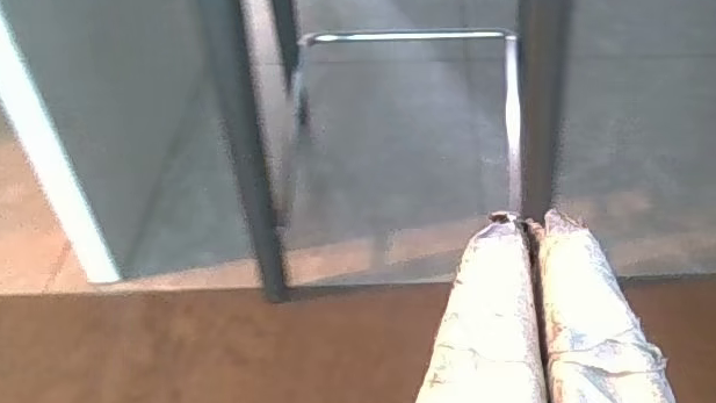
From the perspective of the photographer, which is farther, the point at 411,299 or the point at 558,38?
the point at 411,299

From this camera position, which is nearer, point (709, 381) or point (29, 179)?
point (709, 381)

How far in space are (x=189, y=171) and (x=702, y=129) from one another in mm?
848

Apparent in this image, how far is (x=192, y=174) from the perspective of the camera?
1241 mm

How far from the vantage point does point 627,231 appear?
3.480 ft

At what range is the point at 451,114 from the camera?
51.96 inches

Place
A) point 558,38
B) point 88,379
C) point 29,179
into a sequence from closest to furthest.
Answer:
1. point 558,38
2. point 88,379
3. point 29,179

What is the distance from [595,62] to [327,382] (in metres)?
0.864

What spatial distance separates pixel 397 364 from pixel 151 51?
0.637 meters

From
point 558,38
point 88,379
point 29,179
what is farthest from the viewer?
point 29,179

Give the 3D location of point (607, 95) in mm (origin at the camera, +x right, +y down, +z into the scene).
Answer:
(450, -190, 1331)

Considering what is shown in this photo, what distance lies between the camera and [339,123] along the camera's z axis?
1.326 meters

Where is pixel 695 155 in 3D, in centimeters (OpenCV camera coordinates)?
(55.1, -7.8, 117.9)

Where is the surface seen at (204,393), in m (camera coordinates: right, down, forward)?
(-0.178, 0.229, 0.908)

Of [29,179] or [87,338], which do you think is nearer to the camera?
[87,338]

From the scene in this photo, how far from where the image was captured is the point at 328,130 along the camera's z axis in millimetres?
1310

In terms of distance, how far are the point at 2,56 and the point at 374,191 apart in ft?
1.717

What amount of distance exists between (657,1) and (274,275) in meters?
1.098

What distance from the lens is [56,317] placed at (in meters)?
1.027

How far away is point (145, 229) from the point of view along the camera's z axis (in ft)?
3.773

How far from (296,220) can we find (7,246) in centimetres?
40.9

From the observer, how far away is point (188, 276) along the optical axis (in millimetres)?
1064

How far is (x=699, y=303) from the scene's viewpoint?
0.938m
